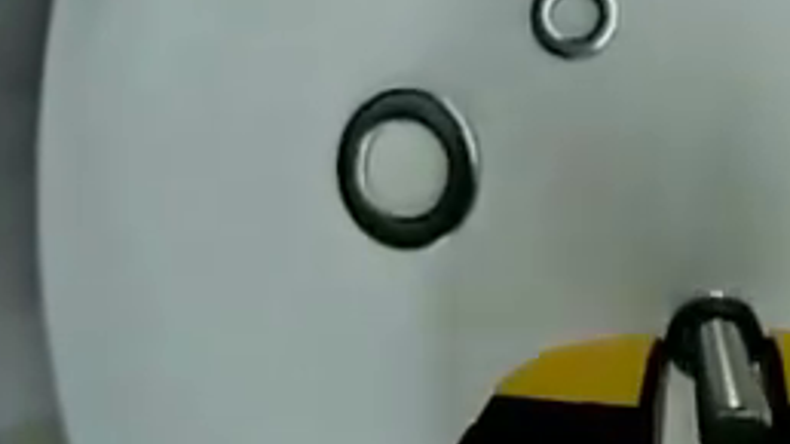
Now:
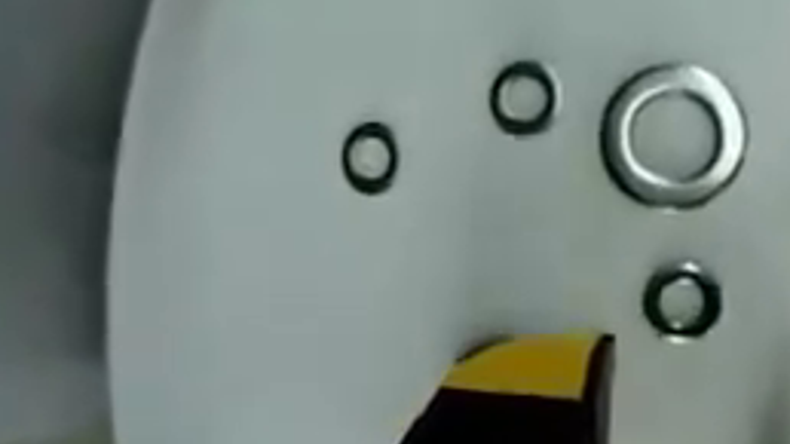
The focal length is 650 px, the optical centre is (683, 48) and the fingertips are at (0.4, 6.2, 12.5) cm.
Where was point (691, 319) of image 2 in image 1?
[582, 31]
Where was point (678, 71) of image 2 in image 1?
out of view
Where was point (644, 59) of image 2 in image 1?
out of view
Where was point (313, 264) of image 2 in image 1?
[216, 61]
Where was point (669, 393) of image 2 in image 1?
[561, 125]
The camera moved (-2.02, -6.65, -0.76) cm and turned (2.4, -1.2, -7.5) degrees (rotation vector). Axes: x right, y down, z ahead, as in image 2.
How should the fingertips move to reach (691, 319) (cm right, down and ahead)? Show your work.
Match in image 1: (582, 31)
Lens distortion: large, but it has little effect on this depth
With the camera's turn undone = (582, 31) rotated by (-2.4, 1.2, 7.5) degrees = (597, 46)
Shift in y = 46 - 319 = -273 px
Pixels from centre = 46 - 48 = -2 px
Depth = (focal length * move down - pixels from centre * move ahead) / shift = (650 * (-6.65) - (-2) * (-0.76)) / (-273) = (-4322.5 - 1.52) / (-273) = -4324.02 / (-273) = 15.8 cm
Right of the camera ≈ 0.2 cm
Down from the camera ≈ 7.0 cm
From the fingertips = (right, down, depth) - fingertips = (0.2, 7.0, 15.8) - (0.4, 6.2, 12.5) = (-0.2, 0.8, 3.3) cm
If I closed now, would that point be between the fingertips? no
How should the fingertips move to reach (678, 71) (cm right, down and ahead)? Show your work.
Match in image 1: out of view, so can't triangulate
Estimated depth ≈ 16.3 cm
Right of the camera = (x - centre x) * depth / focal length = (678 - 683) * 16.3 / 650 = -0.1 cm
Down from the camera = (y - centre y) * depth / focal length = (71 - 48) * 16.3 / 650 = 0.6 cm
From the fingertips = (right, down, depth) - fingertips = (-0.1, 0.6, 16.3) - (0.4, 6.2, 12.5) = (-0.5, -5.6, 3.8) cm
If I closed now, would that point be between the fingertips? no
